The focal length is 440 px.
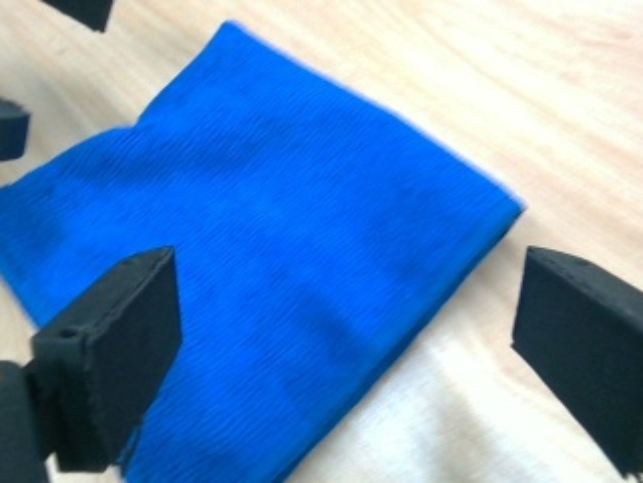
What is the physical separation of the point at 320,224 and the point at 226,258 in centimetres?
3.5

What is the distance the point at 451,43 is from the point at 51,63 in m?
0.226

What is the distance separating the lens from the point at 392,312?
133mm

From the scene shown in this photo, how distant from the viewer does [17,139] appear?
5.16 inches

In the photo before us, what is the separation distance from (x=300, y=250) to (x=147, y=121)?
0.087 m

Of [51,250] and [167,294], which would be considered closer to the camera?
[167,294]

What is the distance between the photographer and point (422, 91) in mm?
212

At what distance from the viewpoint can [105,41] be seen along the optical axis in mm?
256

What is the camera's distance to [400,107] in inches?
8.17

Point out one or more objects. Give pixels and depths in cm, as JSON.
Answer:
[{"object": "cloth", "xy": [268, 250], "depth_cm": 15.1}]

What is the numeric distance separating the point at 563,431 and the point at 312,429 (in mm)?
74

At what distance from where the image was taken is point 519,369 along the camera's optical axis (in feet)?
0.456

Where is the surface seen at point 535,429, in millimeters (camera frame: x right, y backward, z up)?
(63, -129, -55)

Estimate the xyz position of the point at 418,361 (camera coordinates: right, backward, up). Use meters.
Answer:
(0.031, -0.142, -0.039)

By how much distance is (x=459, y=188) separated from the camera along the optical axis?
145mm

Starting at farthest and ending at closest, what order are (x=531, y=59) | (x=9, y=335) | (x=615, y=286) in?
(x=531, y=59)
(x=9, y=335)
(x=615, y=286)

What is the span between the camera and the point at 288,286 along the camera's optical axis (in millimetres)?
144

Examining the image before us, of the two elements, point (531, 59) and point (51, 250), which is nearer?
point (51, 250)
